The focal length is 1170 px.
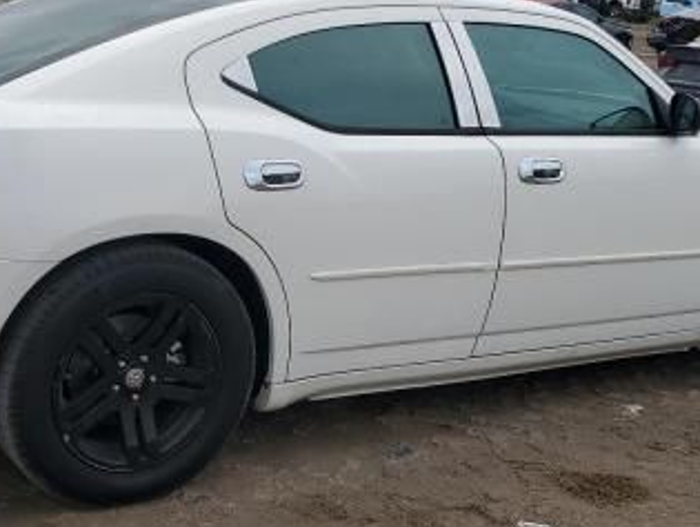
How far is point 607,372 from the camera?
507 centimetres

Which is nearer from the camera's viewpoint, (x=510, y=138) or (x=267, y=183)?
(x=267, y=183)

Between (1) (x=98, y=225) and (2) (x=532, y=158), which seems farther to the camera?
(2) (x=532, y=158)

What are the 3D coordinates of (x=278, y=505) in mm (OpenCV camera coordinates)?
(-216, 729, 3550)

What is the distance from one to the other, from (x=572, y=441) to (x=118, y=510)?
1.72 metres

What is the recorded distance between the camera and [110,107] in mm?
3200

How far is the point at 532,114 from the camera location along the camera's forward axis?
13.5 ft

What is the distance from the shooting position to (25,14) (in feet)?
12.9

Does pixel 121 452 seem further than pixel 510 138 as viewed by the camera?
No

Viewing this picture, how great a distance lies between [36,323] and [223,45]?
1009 mm

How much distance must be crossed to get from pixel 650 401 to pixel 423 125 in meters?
1.68

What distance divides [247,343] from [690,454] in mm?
1783

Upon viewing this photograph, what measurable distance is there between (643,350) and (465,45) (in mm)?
1449

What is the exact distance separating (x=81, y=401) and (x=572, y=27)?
231 centimetres

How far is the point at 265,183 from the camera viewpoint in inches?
133

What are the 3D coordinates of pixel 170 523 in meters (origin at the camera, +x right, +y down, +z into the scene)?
(-0.52, 0.74, 3.35)

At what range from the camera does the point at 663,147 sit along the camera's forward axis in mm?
4442

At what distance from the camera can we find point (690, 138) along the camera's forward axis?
4581mm

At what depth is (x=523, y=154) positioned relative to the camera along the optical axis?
3.97 metres

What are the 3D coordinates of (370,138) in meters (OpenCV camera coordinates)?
(0.06, -0.39, 3.65)

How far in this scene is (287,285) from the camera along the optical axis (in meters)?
3.47
